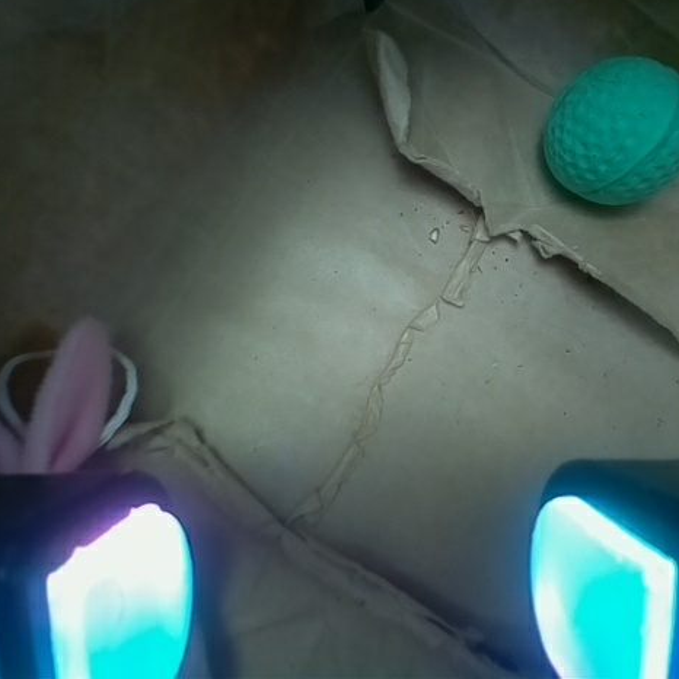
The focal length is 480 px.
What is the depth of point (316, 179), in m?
0.15
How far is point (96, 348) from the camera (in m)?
0.11
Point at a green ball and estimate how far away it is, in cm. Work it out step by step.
Pixel: (622, 126)
Edge pixels: (587, 199), (656, 61)
Apparent size = sqrt((656 - 587)^2 + (199 - 61)^2) = 154 px
True size ≈ 4.1 cm
Depth = focal length * true size / apparent size = 480 * 4.1 / 154 = 12.8 cm
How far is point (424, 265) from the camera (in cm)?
14.9
